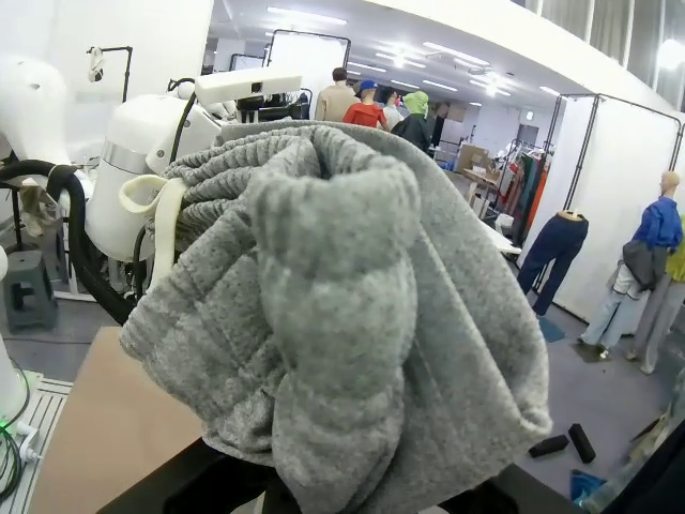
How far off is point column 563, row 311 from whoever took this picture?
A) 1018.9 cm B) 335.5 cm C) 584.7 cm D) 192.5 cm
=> B) 335.5 cm
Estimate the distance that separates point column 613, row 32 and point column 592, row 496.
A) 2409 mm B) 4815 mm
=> B) 4815 mm
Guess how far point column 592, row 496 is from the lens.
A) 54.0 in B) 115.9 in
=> A) 54.0 in
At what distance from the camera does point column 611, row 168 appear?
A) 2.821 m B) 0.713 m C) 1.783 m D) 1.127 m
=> A) 2.821 m
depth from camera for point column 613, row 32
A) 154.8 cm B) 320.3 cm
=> B) 320.3 cm
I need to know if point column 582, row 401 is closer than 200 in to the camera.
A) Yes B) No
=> A) Yes
